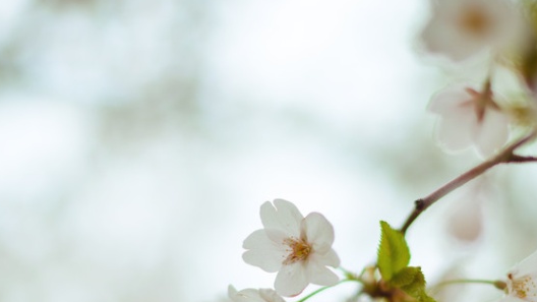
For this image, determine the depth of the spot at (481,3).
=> about 27.5 centimetres
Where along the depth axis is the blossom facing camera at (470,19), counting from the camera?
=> about 28.2 centimetres
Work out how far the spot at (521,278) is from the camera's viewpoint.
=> about 31.4 centimetres
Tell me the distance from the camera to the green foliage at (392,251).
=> about 29.4 centimetres
